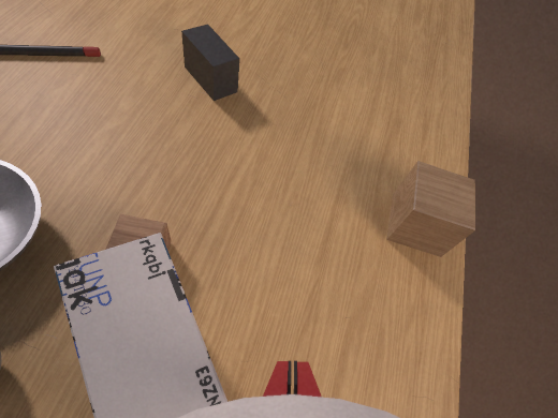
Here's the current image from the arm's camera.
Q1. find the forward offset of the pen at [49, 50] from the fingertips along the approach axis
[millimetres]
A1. 172 mm.

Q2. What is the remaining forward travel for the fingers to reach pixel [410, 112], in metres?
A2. 0.234 m.

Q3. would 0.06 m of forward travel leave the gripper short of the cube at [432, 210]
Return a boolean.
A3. True

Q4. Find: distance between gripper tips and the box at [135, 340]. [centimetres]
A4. 6.5 cm.

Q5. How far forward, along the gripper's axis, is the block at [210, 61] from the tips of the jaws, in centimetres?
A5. 15.9 cm.

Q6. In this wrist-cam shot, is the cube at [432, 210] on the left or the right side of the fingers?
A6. Right.

